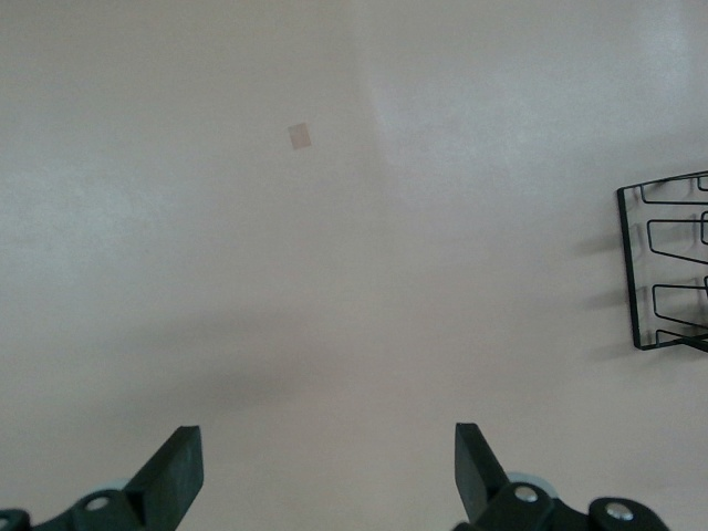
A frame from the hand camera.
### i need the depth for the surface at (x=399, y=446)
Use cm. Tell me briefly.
60.3 cm or so.

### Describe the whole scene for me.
A mostly bare, pale surface with soft shadows and a slight sheen fills the view. A black wire item with bent bars is partly cut off at the right edge, and a small beige square sits on the surface above the middle. Two dark gripper fingers reach in from the bottom.

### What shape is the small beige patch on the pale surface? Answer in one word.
Square

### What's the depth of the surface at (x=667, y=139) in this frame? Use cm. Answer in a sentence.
The surface at (x=667, y=139) sits about 55.7 cm away.

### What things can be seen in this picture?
A black wire rack, a small beige square, a pale surface and two dark gripper fingers are in view.

